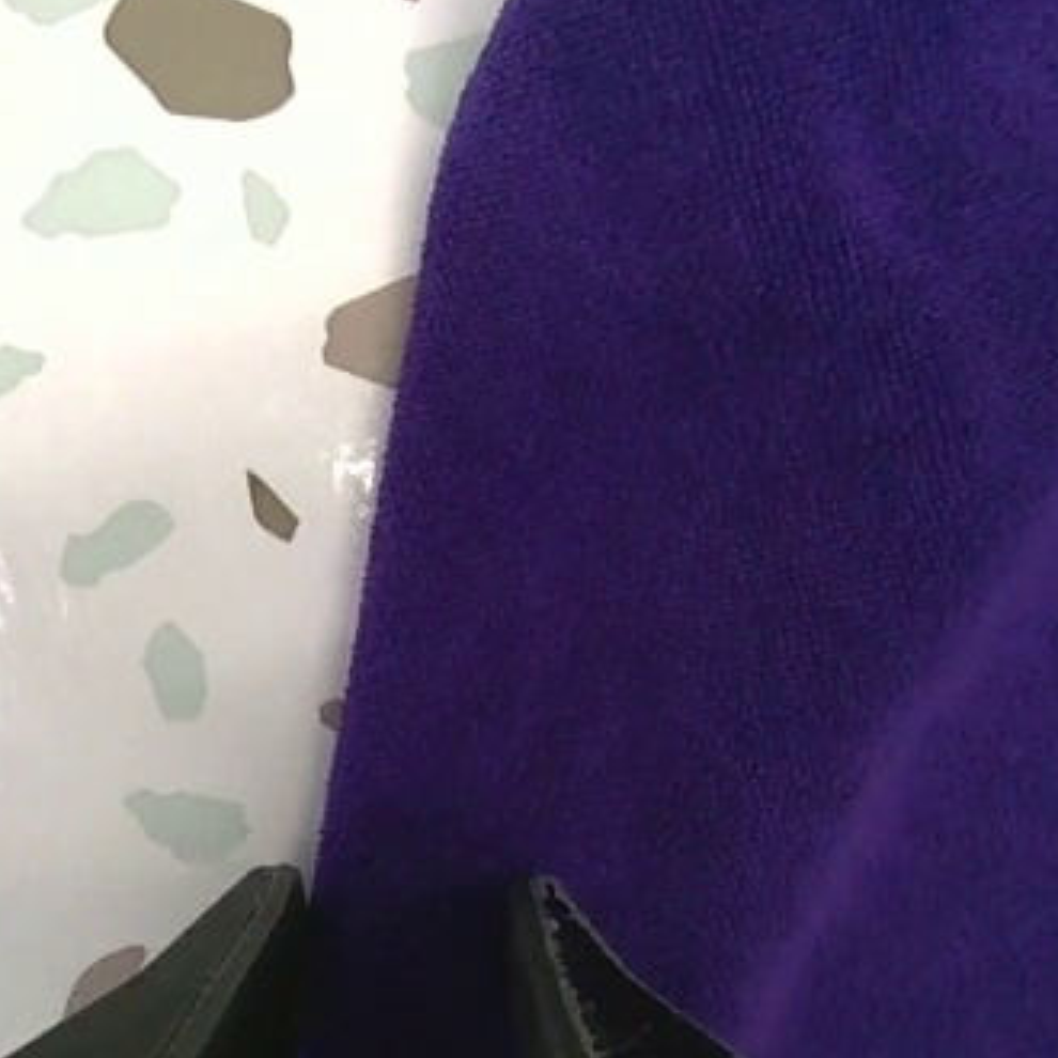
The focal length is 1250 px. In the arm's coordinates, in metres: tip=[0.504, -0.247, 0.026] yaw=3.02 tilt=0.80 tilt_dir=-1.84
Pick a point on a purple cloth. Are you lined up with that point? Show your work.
Purple cloth: pixel (924, 569)
Spot straight below the gripper: (403, 896)
Offset right in the image ≈ 0.063 m
Offset up in the image ≈ 0.039 m
Image right, in the arm's axes = (cos(yaw), sin(yaw)) = (cos(3.02), sin(3.02)) = (-0.993, 0.121)
Image up, in the arm's axes = (-sin(yaw), cos(yaw)) = (-0.121, -0.993)
Move = offset right × image right + offset up × image up = 0.063 × (-0.993, 0.121) + 0.039 × (-0.121, -0.993) = (-0.067, -0.031) m
New position = tip + move = (0.504, -0.247) + (-0.067, -0.031) = (0.437, -0.278) m
Distance to move = √((-0.067)² + (-0.031)²) = 0.074 m
Lined up (within 0.02 m)? 0.074 ≥ 0.02, so no
